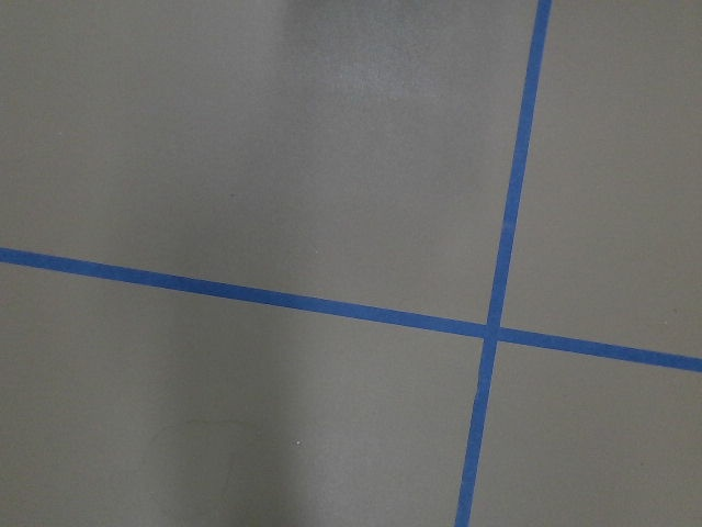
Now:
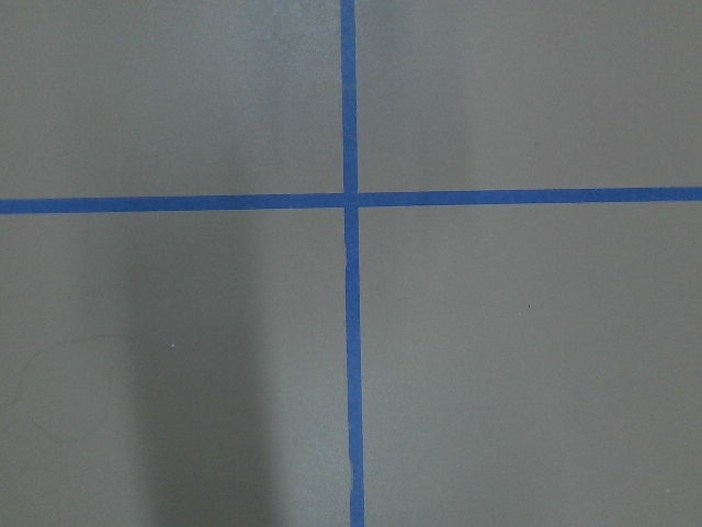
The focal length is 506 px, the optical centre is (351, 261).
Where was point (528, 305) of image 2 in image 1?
[640, 465]
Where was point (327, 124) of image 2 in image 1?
[482, 258]
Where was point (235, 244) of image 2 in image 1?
[375, 356]
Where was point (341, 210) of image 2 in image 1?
[481, 341]
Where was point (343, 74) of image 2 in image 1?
[506, 213]
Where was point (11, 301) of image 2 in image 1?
[152, 372]
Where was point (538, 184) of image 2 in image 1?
[670, 351]
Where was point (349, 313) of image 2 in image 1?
[470, 442]
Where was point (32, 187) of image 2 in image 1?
[194, 267]
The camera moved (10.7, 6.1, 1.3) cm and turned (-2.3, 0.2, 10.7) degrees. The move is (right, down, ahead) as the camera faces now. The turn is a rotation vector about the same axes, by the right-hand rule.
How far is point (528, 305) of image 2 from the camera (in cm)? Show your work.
Match in image 1: (640, 465)
Lens distortion: small
Corrected for the turn = (640, 465) rotated by (2.3, -0.2, -10.7) degrees = (664, 386)
Parallax in x = 664 - 528 = 136 px
Pixels from centre = 664 - 351 = 313 px
Depth = (focal length * move right - pixels from centre * move ahead) / parallax = (506 * 10.7 - 313 * 1.3) / 136 = (5414.2 - 406.9) / 136 = 5007.3 / 136 = 36.8 cm
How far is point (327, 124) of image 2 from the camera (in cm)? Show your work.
Match in image 1: (482, 258)
Lens distortion: small
Corrected for the turn = (482, 258) rotated by (2.3, -0.2, -10.7) degrees = (476, 214)
Parallax in x = 476 - 327 = 149 px
Pixels from centre = 476 - 351 = 125 px
Depth = (focal length * move right - pixels from centre * move ahead) / parallax = (506 * 10.7 - 125 * 1.3) / 149 = (5414.2 - 162.5) / 149 = 5251.7 / 149 = 35.2 cm
